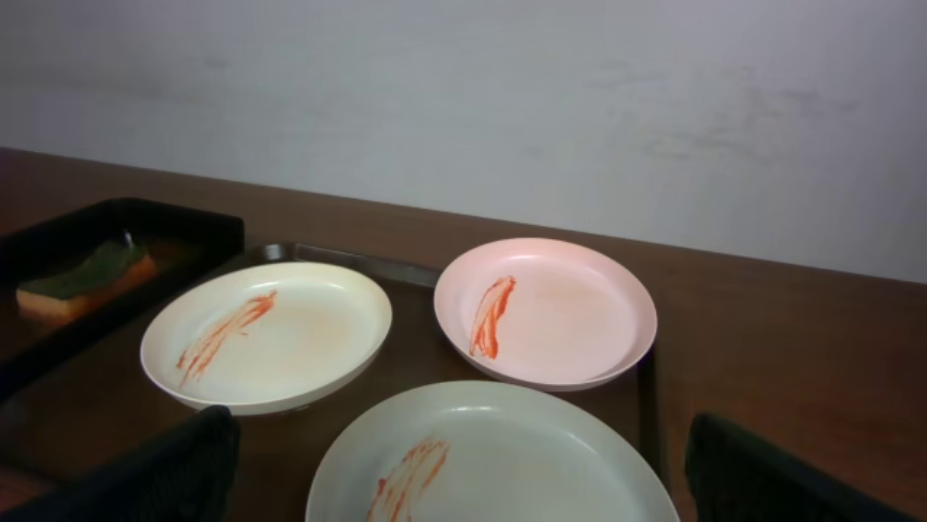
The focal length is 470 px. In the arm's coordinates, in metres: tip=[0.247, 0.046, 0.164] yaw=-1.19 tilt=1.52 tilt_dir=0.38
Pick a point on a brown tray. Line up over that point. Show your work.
Brown tray: at (287, 440)
Spot straight below the gripper: below the picture
Error right in the picture ≈ -0.105 m
Error up in the picture ≈ 0.144 m
Picture right, in the arm's axes = (cos(yaw), sin(yaw)) = (cos(-1.19), sin(-1.19)) = (0.372, -0.928)
Picture up, in the arm's axes = (-sin(yaw), cos(yaw)) = (0.928, 0.372)
Move = error right * picture right + error up * picture up = -0.105 * (0.372, -0.928) + 0.144 * (0.928, 0.372) = (0.095, 0.151) m
Goal = tip + move = (0.247, 0.046) + (0.095, 0.151) = (0.342, 0.197) m
Length of the move = sqrt(0.095^2 + 0.151^2) = 0.178 m
Lined up before the move (within 0.02 m)? 0.178 >= 0.02, so no
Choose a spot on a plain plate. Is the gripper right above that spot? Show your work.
Plain plate: at (545, 311)
Spot straight below the gripper: below the picture
Error right in the picture ≈ 0.082 m
Error up in the picture ≈ 0.288 m
Picture right, in the arm's axes = (cos(yaw), sin(yaw)) = (cos(-1.19), sin(-1.19)) = (0.372, -0.928)
Picture up, in the arm's axes = (-sin(yaw), cos(yaw)) = (0.928, 0.372)
Move = error right * picture right + error up * picture up = 0.082 * (0.372, -0.928) + 0.288 * (0.928, 0.372) = (0.298, 0.031) m
Goal = tip + move = (0.247, 0.046) + (0.298, 0.031) = (0.545, 0.077) m
Length of the move = sqrt(0.298^2 + 0.031^2) = 0.300 m
Lined up (within 0.02 m)? 0.300 >= 0.02, so no
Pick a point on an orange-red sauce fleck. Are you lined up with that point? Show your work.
Orange-red sauce fleck: at (229, 325)
Spot straight below the gripper: below the picture
Error right in the picture ≈ -0.192 m
Error up in the picture ≈ 0.259 m
Picture right, in the arm's axes = (cos(yaw), sin(yaw)) = (cos(-1.19), sin(-1.19)) = (0.372, -0.928)
Picture up, in the arm's axes = (-sin(yaw), cos(yaw)) = (0.928, 0.372)
Move = error right * picture right + error up * picture up = -0.192 * (0.372, -0.928) + 0.259 * (0.928, 0.372) = (0.169, 0.275) m
Goal = tip + move = (0.247, 0.046) + (0.169, 0.275) = (0.416, 0.321) m
Length of the move = sqrt(0.169^2 + 0.275^2) = 0.323 m
Lined up (within 0.02 m)? 0.323 >= 0.02, so no
